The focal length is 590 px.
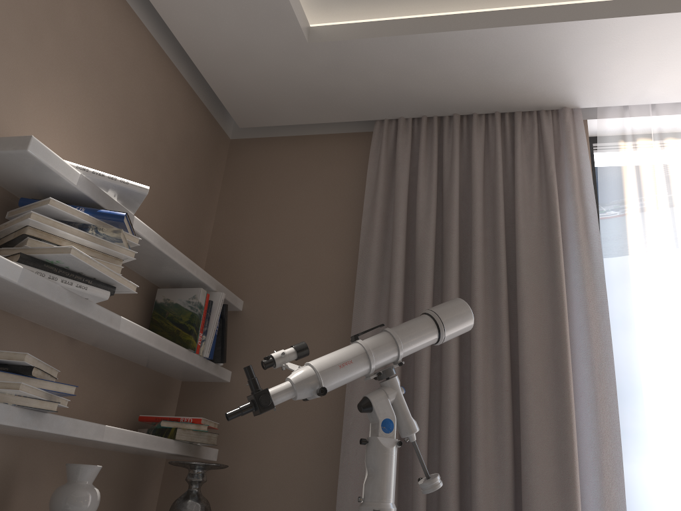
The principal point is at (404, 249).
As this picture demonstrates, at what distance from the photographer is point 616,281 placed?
2398mm

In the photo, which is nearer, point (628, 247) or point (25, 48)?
point (25, 48)

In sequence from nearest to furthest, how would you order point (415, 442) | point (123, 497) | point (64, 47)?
point (415, 442)
point (64, 47)
point (123, 497)

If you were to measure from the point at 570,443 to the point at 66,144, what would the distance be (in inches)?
78.3

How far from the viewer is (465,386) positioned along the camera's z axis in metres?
2.31

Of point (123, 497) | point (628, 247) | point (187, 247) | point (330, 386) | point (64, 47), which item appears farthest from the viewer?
point (187, 247)

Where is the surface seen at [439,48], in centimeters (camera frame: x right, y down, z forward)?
(14, -83, 242)

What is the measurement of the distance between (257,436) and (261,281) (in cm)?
70

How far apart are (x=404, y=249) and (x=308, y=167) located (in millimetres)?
765

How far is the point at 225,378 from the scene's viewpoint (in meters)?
2.52

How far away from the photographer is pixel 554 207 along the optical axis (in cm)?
248

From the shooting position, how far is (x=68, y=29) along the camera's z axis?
1966 mm

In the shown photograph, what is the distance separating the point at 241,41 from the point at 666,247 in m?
1.99

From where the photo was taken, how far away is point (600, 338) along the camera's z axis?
2260 millimetres

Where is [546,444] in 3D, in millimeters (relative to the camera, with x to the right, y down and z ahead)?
(502, 689, 2067)

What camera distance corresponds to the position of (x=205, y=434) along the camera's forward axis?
2.24 metres

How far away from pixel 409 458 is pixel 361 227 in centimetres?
102

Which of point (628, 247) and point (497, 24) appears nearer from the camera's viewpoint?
point (497, 24)

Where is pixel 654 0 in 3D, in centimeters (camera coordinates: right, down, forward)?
(95, -95, 223)

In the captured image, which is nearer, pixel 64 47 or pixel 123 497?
pixel 64 47

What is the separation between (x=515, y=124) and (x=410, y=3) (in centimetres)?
73

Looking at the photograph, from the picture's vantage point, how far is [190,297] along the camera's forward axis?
2.32 m

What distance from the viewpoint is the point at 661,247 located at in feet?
7.87
